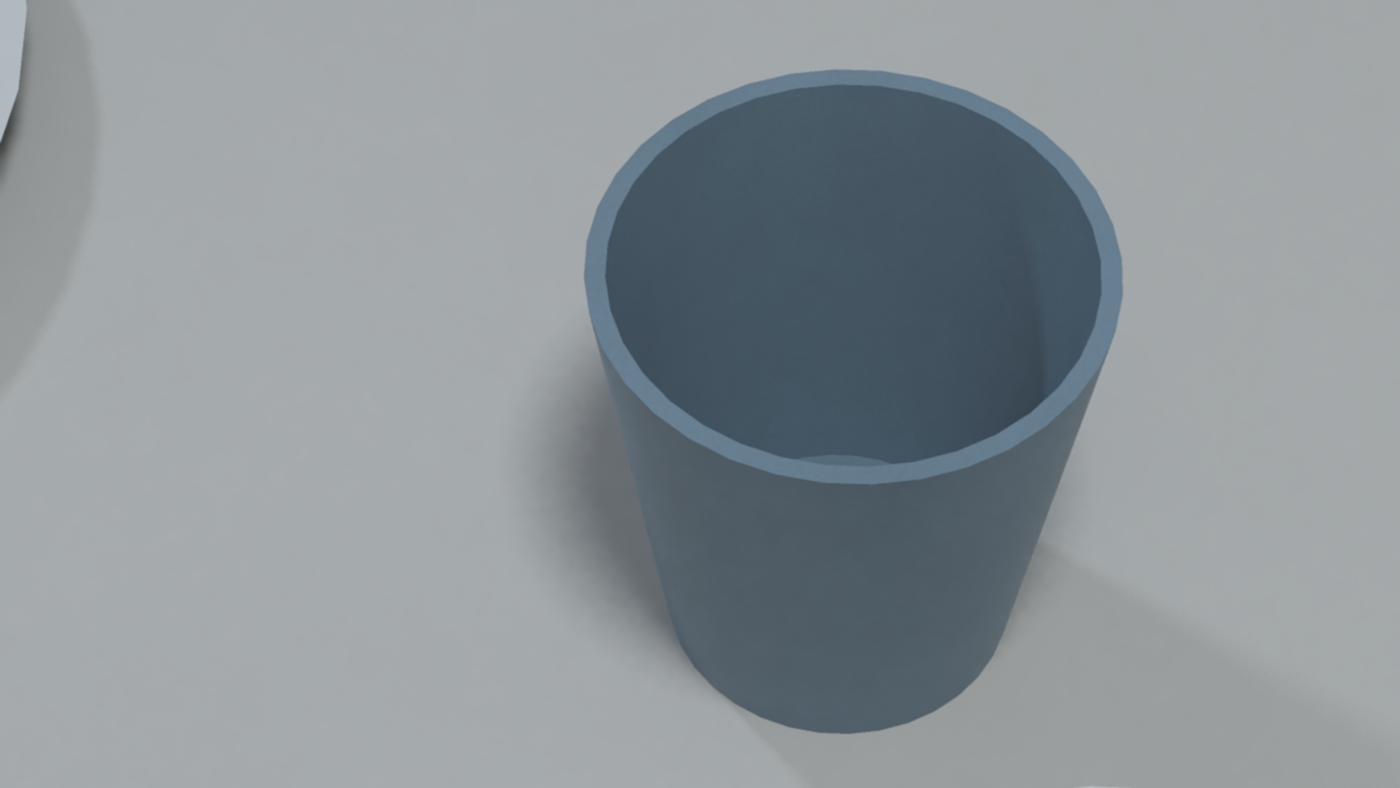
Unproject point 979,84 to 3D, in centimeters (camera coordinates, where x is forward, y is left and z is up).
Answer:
(71.0, -4.8, 5.3)

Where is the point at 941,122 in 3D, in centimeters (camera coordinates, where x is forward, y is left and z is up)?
(60.6, -3.5, 4.0)

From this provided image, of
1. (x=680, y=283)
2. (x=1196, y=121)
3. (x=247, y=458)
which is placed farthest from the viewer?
(x=1196, y=121)

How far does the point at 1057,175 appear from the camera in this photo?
0.595 meters

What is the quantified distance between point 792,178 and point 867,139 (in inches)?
0.51

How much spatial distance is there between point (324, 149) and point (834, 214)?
11.6 centimetres

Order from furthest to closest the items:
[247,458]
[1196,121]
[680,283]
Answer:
[1196,121]
[247,458]
[680,283]

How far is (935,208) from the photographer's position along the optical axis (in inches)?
24.29

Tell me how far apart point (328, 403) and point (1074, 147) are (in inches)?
5.29

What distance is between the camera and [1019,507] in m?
0.585

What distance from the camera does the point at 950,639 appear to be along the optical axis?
0.610 metres

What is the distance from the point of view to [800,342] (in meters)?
0.639

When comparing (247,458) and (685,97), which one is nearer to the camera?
(247,458)

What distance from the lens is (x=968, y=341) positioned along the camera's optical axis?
2.064 feet

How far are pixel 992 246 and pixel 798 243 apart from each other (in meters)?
0.030

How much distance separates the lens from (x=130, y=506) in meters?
0.655

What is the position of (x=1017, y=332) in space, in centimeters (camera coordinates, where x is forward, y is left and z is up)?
(61.8, -4.7, 0.9)

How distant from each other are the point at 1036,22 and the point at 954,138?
0.117 m

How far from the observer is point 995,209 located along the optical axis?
0.610 metres

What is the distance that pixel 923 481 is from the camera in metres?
0.561

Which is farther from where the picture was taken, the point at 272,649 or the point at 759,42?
the point at 759,42

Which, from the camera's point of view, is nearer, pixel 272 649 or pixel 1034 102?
pixel 272 649

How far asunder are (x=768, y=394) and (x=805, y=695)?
0.052 m
